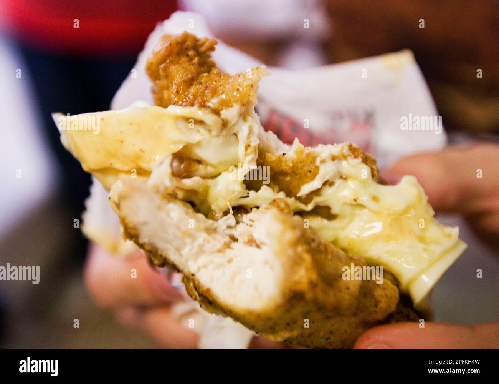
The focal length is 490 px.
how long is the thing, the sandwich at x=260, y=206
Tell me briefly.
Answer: 0.110 meters or so.
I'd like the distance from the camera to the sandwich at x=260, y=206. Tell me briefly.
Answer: Roughly 0.137 meters.
